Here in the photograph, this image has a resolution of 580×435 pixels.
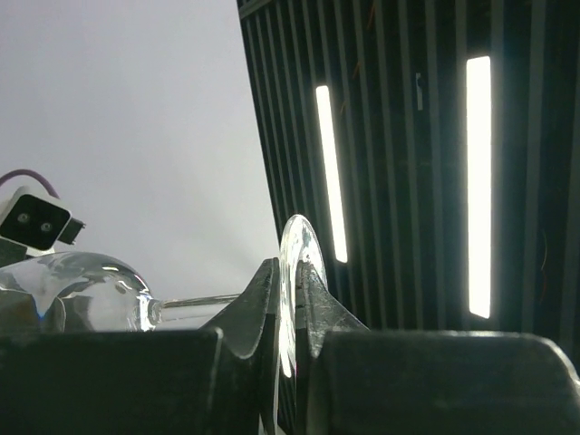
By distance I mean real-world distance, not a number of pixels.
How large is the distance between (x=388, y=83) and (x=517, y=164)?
778mm

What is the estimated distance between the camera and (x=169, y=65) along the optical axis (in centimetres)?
80.4

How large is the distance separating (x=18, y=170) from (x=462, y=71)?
1.743m

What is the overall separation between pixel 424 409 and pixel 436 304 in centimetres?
238.5

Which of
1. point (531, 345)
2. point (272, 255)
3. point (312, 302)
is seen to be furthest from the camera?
point (272, 255)

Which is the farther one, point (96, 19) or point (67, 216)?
point (96, 19)

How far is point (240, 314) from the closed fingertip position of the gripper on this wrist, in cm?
5.9

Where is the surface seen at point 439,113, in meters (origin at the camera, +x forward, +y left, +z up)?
(1.856, -0.716, 0.494)

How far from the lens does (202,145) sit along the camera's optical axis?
866 millimetres

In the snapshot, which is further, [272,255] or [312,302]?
[272,255]

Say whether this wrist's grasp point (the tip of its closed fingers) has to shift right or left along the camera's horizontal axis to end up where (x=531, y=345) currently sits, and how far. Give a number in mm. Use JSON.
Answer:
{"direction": "right", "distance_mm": 23}

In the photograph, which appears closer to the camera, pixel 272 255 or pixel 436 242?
pixel 272 255

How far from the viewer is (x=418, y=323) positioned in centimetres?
236.3

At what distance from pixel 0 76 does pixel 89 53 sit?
15.0cm

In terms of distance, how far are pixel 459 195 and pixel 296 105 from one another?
1297 mm

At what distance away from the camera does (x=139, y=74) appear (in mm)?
776

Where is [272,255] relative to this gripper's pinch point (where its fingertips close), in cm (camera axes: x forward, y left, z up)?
(85.9, 4.2, -7.8)

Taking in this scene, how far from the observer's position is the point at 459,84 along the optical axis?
1.782 m

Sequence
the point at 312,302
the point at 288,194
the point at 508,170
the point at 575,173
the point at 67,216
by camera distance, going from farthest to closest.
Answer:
the point at 288,194
the point at 508,170
the point at 575,173
the point at 67,216
the point at 312,302

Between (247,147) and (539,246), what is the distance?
1.385m

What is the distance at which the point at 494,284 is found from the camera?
1812mm

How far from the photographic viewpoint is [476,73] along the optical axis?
5.254 feet

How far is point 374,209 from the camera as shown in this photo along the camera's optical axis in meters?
2.400

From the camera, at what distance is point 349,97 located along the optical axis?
2.318 meters

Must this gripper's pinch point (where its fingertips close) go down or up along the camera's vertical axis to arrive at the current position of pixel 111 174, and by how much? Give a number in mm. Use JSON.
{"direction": "up", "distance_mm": 104}

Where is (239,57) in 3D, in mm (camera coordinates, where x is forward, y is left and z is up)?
(884, 113, 362)

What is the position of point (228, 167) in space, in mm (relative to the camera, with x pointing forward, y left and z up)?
(907, 141, 116)
